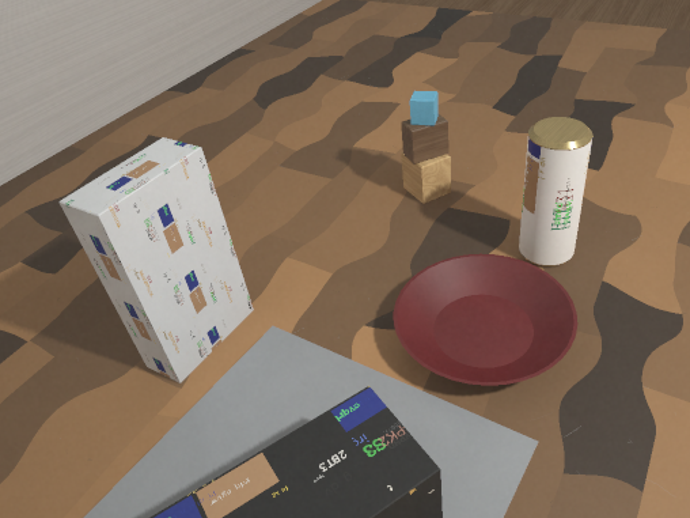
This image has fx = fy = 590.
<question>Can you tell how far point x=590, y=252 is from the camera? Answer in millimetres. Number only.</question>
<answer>561</answer>
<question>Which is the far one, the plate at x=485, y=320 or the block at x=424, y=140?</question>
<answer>block</answer>
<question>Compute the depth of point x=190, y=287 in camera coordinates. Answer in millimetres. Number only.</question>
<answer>483</answer>
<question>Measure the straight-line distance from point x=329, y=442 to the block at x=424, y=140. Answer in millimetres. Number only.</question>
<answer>362</answer>
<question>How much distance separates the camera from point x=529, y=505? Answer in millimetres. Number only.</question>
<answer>382</answer>
